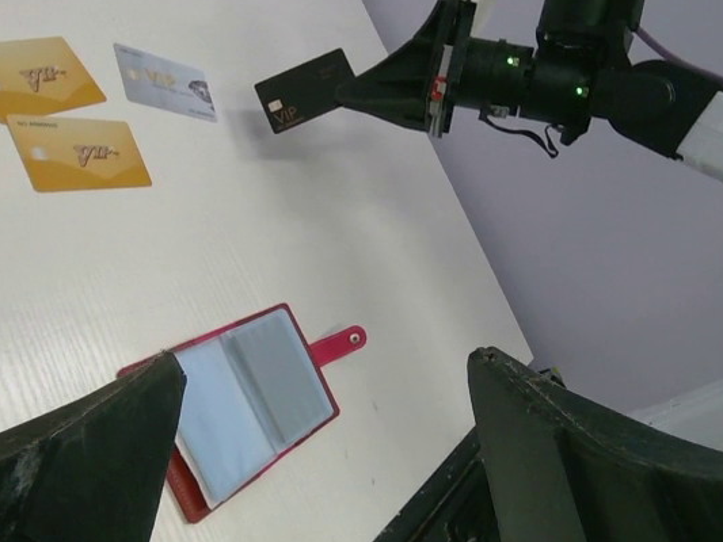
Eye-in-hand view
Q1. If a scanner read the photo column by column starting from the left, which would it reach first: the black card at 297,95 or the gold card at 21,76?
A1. the gold card

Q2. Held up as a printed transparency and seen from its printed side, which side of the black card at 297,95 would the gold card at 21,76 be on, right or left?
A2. left

